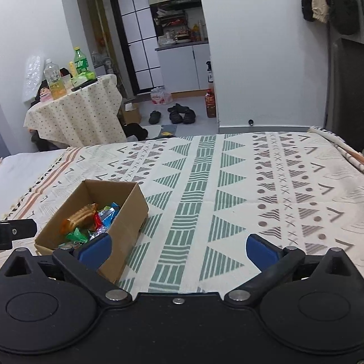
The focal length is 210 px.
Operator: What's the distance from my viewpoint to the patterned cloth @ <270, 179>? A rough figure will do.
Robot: 48cm.
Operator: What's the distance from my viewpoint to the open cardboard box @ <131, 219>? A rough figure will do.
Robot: 37cm.
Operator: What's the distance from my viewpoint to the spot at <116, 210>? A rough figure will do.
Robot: 41cm.
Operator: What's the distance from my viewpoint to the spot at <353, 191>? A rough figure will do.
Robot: 35cm.
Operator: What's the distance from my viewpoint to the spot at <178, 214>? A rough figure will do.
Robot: 45cm.
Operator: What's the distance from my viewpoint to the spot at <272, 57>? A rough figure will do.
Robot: 118cm.
